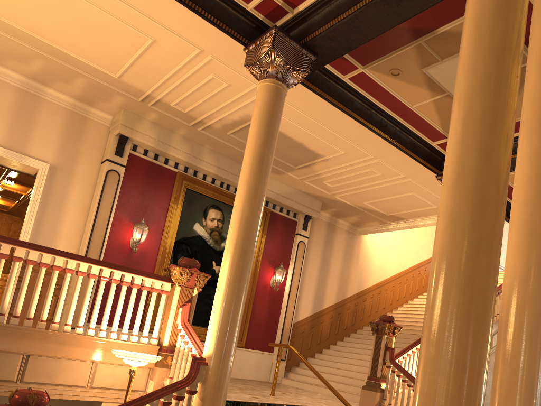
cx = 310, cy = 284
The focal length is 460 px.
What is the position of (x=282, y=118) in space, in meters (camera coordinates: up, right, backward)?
(2.95, -0.46, -8.16)

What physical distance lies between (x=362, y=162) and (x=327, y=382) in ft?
15.5

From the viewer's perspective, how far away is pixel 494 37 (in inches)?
99.0

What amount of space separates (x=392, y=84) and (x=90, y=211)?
600 centimetres

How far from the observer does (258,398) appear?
6981 mm

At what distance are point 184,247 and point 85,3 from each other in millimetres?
4847

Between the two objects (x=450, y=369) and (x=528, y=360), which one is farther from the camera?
(x=528, y=360)

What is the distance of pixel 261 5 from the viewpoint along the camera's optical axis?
5.41 meters

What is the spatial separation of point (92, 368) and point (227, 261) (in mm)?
2058

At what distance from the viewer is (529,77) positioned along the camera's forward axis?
3229mm

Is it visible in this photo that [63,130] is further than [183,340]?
Yes

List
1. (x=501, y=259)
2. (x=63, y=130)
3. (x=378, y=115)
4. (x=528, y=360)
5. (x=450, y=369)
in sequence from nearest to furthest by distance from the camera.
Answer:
(x=450, y=369)
(x=528, y=360)
(x=378, y=115)
(x=63, y=130)
(x=501, y=259)

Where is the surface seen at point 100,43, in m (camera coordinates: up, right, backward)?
(3.59, -3.13, -6.84)

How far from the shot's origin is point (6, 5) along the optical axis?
20.7 ft

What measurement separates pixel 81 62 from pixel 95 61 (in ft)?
0.95

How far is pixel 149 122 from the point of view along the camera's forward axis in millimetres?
9067

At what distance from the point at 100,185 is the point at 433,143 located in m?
6.20

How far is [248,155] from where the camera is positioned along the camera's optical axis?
533cm

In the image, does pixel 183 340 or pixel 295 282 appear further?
pixel 295 282

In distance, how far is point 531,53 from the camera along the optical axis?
129 inches

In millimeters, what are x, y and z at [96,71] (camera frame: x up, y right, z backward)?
(3533, -3536, -7615)

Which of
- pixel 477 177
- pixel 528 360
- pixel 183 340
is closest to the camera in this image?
pixel 477 177

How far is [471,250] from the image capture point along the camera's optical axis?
233 centimetres
